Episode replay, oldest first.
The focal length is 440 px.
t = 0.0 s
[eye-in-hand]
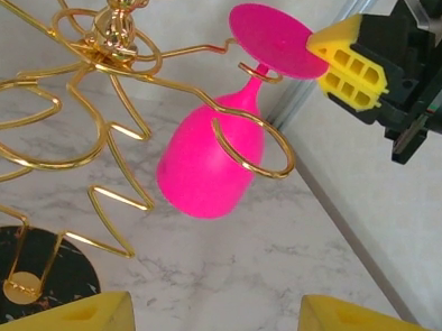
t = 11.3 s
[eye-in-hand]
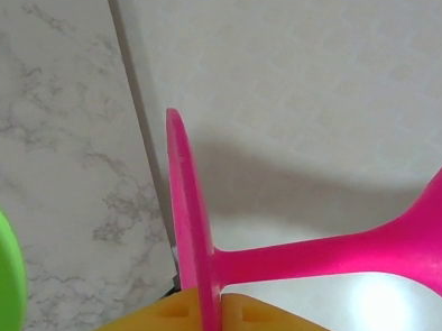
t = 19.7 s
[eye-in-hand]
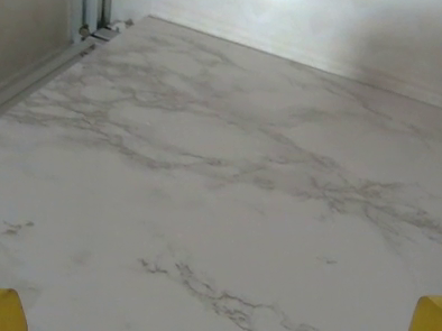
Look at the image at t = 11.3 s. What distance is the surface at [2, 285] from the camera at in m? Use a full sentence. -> The range from the camera to the surface at [2, 285] is 0.166 m.
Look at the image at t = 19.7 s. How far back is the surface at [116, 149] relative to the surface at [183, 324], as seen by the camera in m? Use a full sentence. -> The surface at [116, 149] is farther from the camera than the surface at [183, 324] by 0.095 m.
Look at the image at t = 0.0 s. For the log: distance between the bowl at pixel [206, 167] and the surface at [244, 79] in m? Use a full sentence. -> The distance from the bowl at pixel [206, 167] to the surface at [244, 79] is 0.554 m.
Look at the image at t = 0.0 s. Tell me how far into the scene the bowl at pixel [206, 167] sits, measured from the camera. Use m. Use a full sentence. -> The distance from the camera to the bowl at pixel [206, 167] comes out to 0.350 m.
